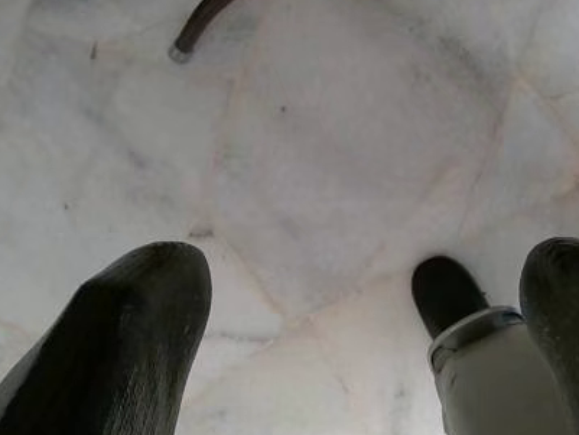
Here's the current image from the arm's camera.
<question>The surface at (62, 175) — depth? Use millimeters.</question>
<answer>Estimated at 767 millimeters.</answer>
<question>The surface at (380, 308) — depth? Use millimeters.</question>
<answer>Estimated at 652 millimeters.</answer>
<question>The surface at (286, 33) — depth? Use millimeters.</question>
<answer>Estimated at 689 millimeters.</answer>
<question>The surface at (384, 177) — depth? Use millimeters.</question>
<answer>Estimated at 655 millimeters.</answer>
